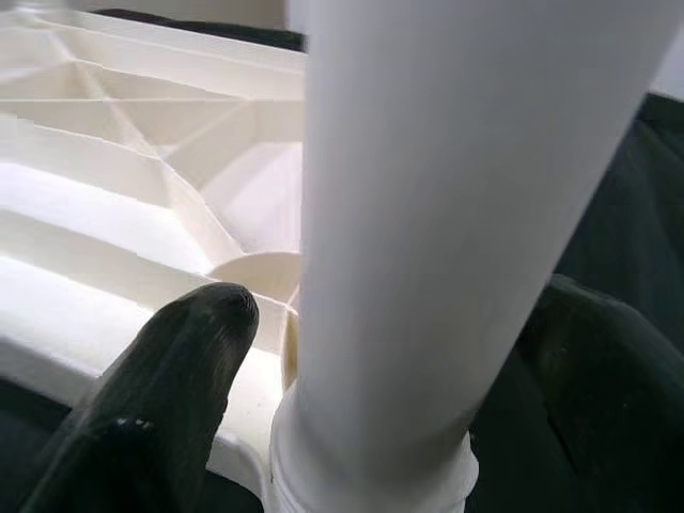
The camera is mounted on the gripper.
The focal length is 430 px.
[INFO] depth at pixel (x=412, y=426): 6.7 cm
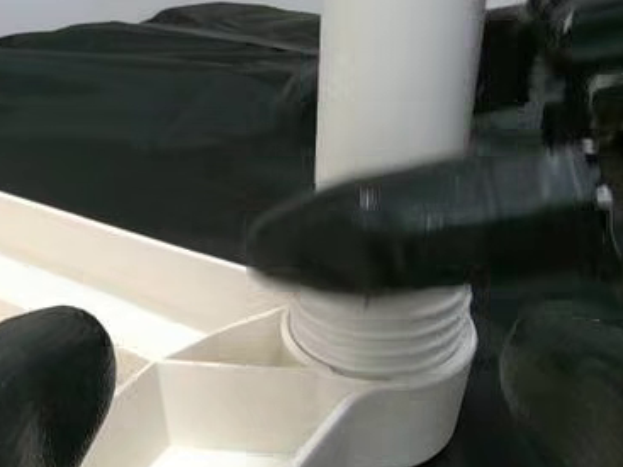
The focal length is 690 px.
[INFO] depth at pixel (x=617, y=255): 13.2 cm
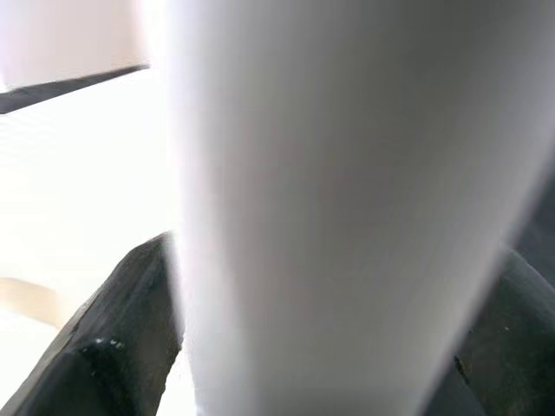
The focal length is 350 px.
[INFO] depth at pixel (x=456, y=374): 9.0 cm
